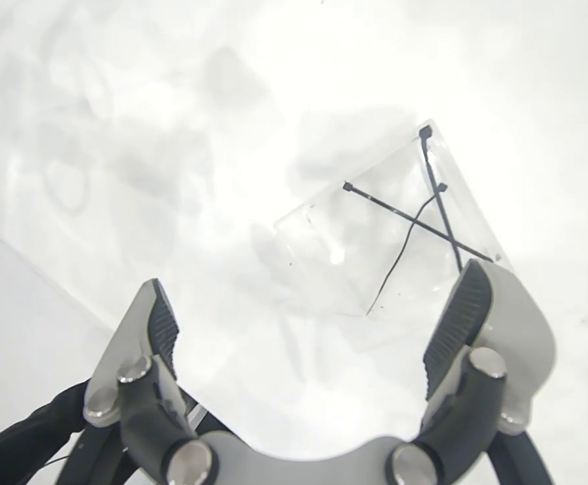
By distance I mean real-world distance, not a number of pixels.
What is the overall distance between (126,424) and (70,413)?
1.237 m

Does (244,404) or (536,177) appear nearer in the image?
(536,177)

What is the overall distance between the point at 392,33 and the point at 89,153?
0.773 ft

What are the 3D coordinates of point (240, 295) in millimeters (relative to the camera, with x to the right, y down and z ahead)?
(-42, 44, 235)

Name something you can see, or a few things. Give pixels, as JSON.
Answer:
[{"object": "clear tray", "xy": [305, 250]}]

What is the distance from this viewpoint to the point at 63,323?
1509mm

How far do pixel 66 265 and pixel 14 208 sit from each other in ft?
0.234

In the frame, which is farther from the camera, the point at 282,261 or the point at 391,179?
the point at 282,261

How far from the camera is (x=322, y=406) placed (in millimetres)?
237

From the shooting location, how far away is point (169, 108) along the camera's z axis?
0.698 ft

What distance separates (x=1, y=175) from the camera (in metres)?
0.288

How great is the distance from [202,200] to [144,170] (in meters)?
0.054

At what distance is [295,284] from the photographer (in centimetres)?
21.6

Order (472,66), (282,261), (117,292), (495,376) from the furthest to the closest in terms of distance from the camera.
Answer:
(117,292) > (282,261) > (472,66) > (495,376)

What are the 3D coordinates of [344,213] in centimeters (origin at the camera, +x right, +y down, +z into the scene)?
(3.3, -1.8, 19.0)

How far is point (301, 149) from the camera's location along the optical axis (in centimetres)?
18.8

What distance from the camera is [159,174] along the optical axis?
0.230m

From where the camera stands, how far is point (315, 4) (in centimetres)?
16.7
